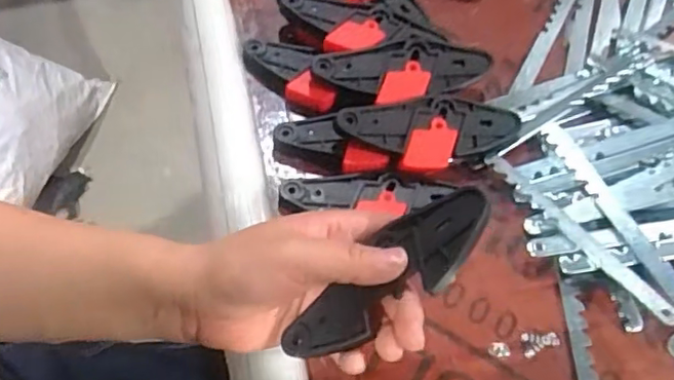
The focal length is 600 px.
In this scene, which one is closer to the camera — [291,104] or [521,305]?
[521,305]

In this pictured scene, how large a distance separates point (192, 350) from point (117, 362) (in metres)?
0.06

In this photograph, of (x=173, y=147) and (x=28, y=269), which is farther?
(x=173, y=147)

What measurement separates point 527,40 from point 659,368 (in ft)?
0.84

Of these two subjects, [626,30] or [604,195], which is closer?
[604,195]

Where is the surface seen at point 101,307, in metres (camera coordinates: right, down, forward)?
(-0.123, 0.061, 0.302)

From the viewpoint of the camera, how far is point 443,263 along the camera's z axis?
294 mm

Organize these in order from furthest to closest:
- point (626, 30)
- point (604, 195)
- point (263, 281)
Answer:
point (626, 30), point (604, 195), point (263, 281)

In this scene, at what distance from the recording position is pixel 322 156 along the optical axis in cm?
41.1

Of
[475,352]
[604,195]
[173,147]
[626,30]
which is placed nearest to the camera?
[475,352]

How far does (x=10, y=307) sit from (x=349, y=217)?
18.5 centimetres

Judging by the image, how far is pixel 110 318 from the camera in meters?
0.31

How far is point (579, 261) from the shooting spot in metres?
0.38

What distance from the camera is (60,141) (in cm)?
110.9

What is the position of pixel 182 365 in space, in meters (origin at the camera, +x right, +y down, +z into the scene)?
(-0.128, 0.144, 0.484)

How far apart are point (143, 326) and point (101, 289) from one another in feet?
0.10

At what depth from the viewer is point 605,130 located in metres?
0.44

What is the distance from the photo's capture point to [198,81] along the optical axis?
1.447ft

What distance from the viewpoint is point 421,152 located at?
15.72 inches

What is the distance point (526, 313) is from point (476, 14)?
0.25m

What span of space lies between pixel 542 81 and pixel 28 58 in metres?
0.98

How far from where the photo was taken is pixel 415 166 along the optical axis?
398 mm

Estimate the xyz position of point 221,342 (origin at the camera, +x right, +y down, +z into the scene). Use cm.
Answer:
(-6.1, 8.1, 31.3)
